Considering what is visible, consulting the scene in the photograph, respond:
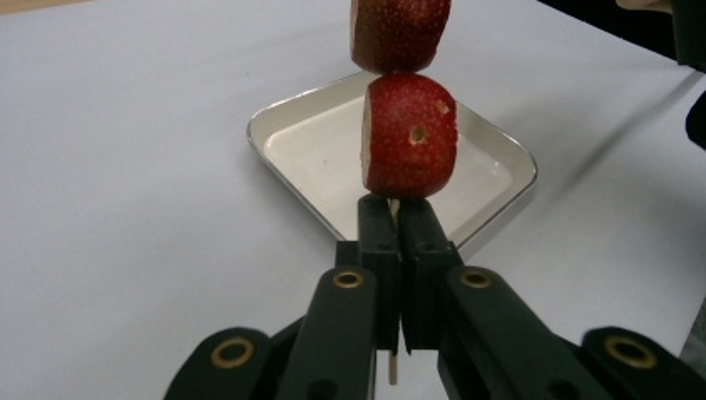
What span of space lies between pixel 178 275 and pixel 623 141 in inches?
13.59

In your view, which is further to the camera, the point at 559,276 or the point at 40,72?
the point at 40,72

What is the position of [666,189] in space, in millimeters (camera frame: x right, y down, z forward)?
(232, -7, 266)

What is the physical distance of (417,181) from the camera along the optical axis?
94 millimetres

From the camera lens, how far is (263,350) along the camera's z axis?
0.188ft

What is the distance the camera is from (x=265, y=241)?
19.5 centimetres

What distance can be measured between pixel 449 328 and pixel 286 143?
0.193 meters

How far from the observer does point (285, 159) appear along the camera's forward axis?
0.233 meters

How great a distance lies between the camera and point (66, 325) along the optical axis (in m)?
0.155

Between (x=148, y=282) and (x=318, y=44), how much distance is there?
259mm

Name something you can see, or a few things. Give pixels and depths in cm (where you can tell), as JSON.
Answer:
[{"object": "shallow square tray", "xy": [501, 158], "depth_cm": 25.7}, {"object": "thin wooden skewer", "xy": [393, 369]}]

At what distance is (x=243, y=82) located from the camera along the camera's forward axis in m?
0.285

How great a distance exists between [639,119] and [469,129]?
183 millimetres

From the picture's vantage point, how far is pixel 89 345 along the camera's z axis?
151mm

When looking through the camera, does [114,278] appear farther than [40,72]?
No

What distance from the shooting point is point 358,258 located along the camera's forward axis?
83 mm

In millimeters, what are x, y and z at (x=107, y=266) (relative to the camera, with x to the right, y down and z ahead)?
(-120, 33, 175)

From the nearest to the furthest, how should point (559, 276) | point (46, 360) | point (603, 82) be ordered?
1. point (46, 360)
2. point (559, 276)
3. point (603, 82)
